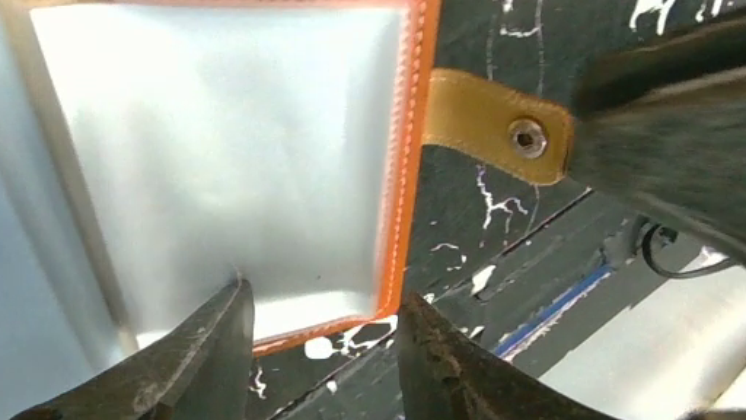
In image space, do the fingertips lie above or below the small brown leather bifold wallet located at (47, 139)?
Below
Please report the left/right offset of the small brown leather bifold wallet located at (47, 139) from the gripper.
Left: 48 mm
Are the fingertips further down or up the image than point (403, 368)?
Up
